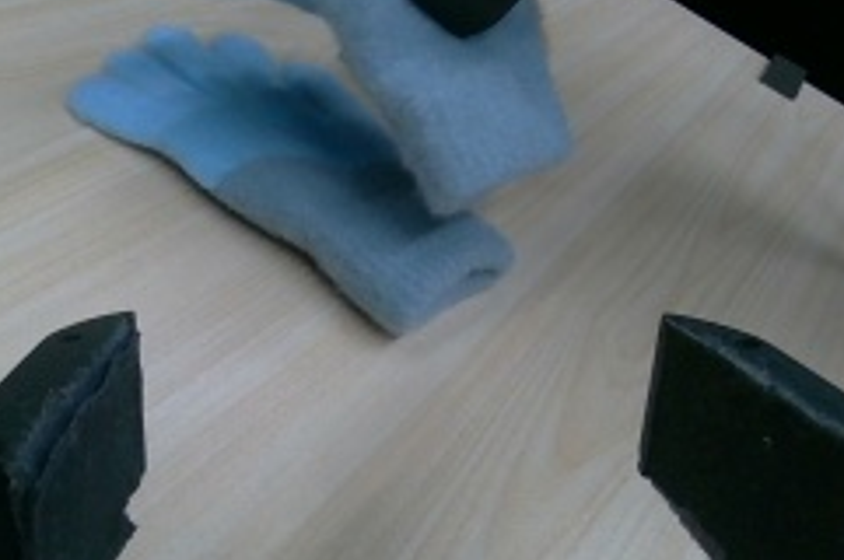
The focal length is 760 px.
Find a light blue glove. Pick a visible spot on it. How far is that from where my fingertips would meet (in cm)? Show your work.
Where the fingertips would meet: pixel (394, 365), depth ≈ 11.4 cm
Light blue glove: pixel (253, 120), depth ≈ 22.8 cm
Forward = object depth - fingertip depth = 22.8 - 11.4 = 11.4 cm
Right of the fingertips ≈ -3.2 cm
Down from the fingertips ≈ -6.6 cm
Total distance = √(forward² + right² + down²) = √(11.4² + (-3.2)² + (-6.6)²) = 13.6 cm
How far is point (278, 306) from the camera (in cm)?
19.9
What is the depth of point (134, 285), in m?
0.189
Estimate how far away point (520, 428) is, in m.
0.197
